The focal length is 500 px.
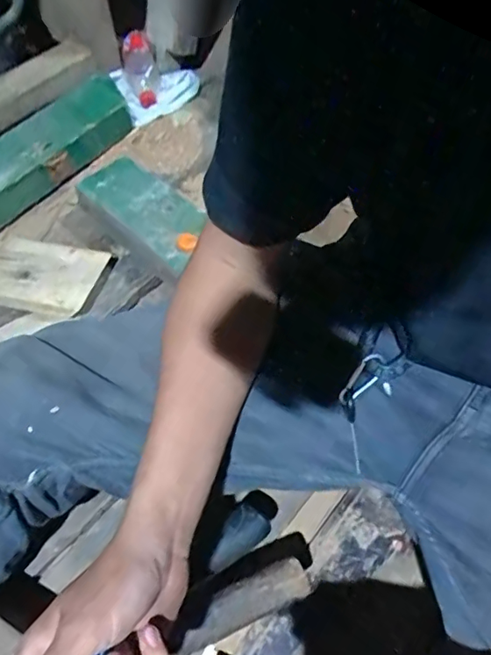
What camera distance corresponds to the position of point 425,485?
37.0 cm

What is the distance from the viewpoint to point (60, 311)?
676 millimetres

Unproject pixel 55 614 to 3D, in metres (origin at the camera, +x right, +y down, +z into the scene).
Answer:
(-0.105, 0.159, 0.280)

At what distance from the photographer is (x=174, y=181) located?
0.859m

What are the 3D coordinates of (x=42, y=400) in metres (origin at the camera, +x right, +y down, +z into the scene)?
(-0.169, 0.061, 0.420)

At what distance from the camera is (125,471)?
445 mm

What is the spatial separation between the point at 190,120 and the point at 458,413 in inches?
31.72

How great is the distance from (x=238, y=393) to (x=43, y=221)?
0.599 meters

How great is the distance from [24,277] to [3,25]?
18.30 inches

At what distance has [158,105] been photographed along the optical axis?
3.166ft

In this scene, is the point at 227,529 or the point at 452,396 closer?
the point at 452,396

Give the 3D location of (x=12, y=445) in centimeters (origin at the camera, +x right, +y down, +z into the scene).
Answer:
(-19.2, 9.7, 41.5)

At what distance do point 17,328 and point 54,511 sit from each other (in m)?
0.297

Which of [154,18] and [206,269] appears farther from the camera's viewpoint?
[154,18]

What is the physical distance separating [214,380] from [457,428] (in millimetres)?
172

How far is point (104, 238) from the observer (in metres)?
0.777

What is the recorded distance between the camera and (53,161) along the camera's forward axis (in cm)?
83.7

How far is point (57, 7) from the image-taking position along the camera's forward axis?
2.972ft

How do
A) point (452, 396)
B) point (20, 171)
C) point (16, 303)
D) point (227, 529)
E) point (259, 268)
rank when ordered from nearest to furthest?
point (452, 396) < point (259, 268) < point (227, 529) < point (16, 303) < point (20, 171)

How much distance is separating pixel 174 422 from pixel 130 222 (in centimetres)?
44.2

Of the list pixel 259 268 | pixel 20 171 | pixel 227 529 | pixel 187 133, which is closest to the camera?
pixel 259 268

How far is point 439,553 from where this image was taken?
36.3 cm

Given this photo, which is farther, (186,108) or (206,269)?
(186,108)
